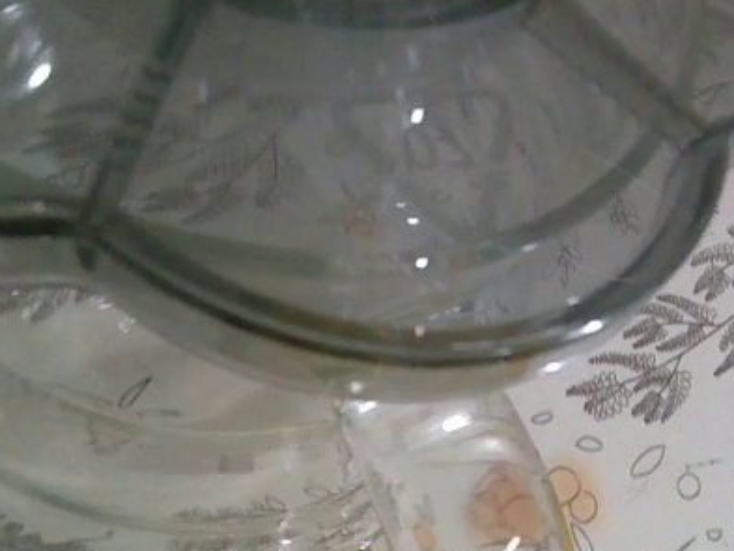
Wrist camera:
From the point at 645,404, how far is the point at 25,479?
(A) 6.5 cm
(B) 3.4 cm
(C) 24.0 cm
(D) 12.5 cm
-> (D) 12.5 cm
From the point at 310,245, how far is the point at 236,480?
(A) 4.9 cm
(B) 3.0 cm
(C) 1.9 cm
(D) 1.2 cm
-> (A) 4.9 cm
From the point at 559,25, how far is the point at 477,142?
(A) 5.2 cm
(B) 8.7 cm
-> (A) 5.2 cm
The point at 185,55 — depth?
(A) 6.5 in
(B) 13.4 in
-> (A) 6.5 in
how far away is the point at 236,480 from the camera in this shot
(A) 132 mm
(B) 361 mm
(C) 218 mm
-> (A) 132 mm
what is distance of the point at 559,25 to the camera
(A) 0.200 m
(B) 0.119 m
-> (A) 0.200 m
